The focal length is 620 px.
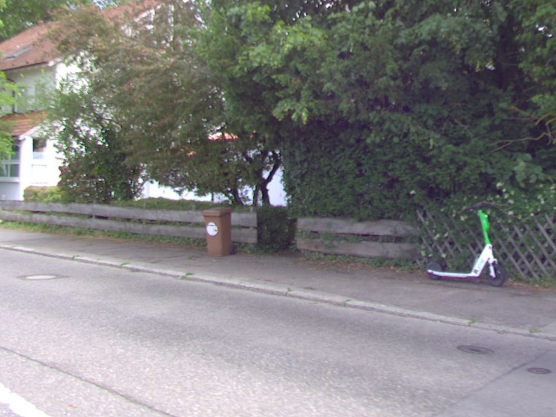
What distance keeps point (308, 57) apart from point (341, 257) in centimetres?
387

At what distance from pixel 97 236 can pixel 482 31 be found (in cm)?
1167

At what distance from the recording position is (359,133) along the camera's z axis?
9.90 meters

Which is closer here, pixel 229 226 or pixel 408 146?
pixel 408 146

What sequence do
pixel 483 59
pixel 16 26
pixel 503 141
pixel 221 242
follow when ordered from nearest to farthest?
1. pixel 503 141
2. pixel 483 59
3. pixel 221 242
4. pixel 16 26

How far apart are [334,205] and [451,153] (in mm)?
2741

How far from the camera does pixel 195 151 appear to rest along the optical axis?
44.8 ft

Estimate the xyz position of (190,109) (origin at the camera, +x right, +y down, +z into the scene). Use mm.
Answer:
(-1635, -1856, 12144)

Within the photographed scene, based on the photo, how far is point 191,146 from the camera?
1385 centimetres

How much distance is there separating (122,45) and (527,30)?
778 centimetres

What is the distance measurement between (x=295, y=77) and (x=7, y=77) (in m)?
31.6

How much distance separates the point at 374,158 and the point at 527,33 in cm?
332

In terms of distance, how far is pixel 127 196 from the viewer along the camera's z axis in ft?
57.6

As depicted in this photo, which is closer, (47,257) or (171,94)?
(171,94)

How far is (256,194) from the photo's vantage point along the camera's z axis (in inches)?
534

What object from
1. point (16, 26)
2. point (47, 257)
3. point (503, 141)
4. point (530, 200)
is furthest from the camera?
point (16, 26)

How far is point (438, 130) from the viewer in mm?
9372

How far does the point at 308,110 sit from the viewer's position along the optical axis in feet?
29.9

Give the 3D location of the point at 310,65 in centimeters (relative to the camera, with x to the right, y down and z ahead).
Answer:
(49, -209, 928)

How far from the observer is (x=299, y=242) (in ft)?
38.9

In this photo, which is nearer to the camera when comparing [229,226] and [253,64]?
[253,64]

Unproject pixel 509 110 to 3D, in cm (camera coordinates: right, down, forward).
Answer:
(378, -155, 960)

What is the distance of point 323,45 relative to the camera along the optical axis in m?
9.20
